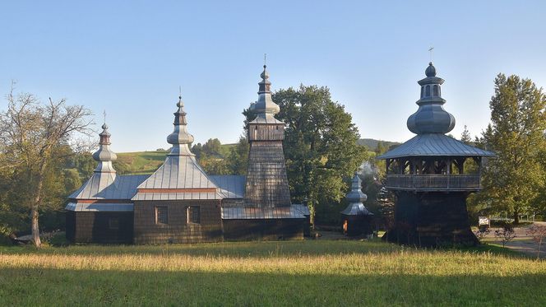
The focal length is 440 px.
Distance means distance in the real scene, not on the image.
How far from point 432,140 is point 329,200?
52.6 feet

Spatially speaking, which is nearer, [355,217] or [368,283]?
[368,283]

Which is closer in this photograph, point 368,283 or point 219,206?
point 368,283

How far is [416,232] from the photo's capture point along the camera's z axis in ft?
77.0

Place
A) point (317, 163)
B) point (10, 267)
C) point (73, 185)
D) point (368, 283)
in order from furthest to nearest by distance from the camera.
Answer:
point (73, 185)
point (317, 163)
point (10, 267)
point (368, 283)

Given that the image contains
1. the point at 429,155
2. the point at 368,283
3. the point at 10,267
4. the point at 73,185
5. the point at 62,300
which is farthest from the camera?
the point at 73,185

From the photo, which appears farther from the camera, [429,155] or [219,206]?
[219,206]

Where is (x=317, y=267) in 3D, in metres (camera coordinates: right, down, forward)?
(1.49, 3.81, 14.66)

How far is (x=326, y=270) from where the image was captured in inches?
560

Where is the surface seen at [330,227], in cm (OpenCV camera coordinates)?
(507, 647, 3844)

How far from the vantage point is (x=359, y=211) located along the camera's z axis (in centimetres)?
3111

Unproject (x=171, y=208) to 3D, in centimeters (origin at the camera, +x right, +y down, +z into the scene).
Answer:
(-641, 348, 2773)

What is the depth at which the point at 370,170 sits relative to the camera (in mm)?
52656

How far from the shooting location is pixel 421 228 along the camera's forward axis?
23438 millimetres

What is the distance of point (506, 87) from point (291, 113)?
52.9ft

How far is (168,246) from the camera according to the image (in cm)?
2505

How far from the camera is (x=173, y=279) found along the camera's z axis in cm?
1287

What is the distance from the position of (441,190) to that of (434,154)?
1899 millimetres

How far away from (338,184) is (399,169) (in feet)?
33.7

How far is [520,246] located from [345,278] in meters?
15.4

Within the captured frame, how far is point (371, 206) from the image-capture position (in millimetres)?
39781

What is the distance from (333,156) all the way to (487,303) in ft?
88.1

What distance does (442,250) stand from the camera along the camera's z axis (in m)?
21.1
